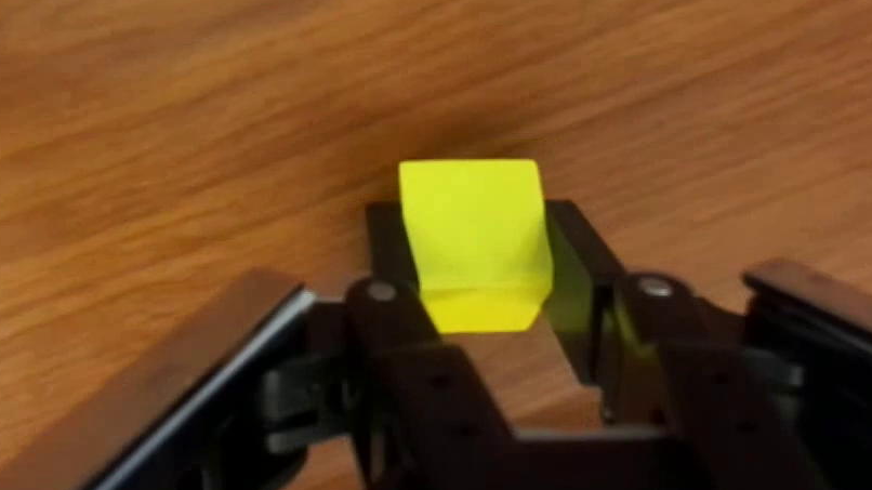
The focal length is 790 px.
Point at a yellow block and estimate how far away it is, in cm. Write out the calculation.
Position in the image: (478, 233)
Endpoints: (467, 159), (489, 334)
Span in the image = sqrt((489 - 467)**2 + (334 - 159)**2) = 176 px
Actual span ~ 3.6 cm
Distance from the camera = focal length * actual span / span in the image = 790 * 3.6 / 176 = 16.2 cm
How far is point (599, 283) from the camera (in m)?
0.135
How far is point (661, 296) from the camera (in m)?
0.125
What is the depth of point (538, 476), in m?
0.082
